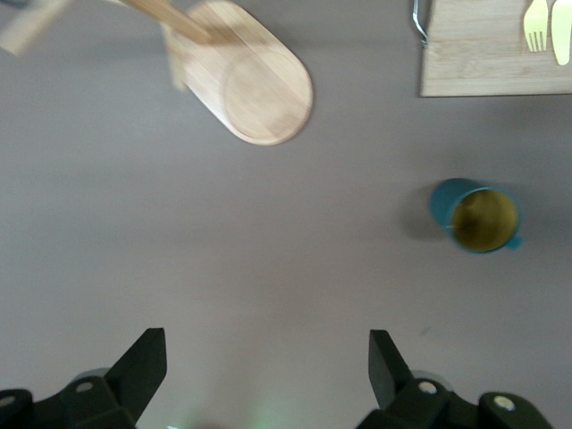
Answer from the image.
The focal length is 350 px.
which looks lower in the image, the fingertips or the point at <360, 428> the point at <360, 428>
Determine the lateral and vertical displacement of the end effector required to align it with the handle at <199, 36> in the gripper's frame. 0.108 meters left; 0.277 meters up
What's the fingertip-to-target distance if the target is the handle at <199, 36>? 0.434 meters
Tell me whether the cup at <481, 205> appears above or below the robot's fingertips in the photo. above
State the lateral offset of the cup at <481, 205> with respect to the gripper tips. 0.274 meters right
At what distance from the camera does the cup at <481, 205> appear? 0.473 meters
